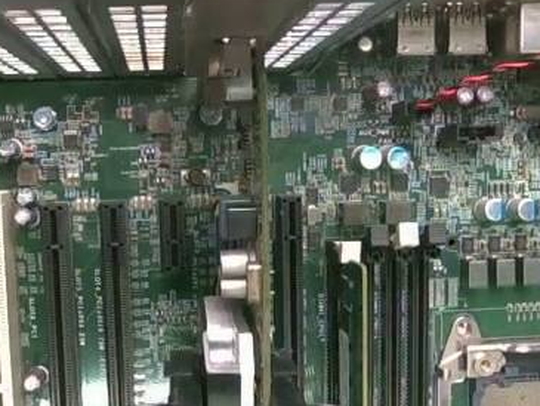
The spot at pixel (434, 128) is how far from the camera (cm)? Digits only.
22.4

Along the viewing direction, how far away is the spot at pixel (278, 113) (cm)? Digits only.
21.4

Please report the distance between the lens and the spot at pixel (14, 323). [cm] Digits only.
19.5

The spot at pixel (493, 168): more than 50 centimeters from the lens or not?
no

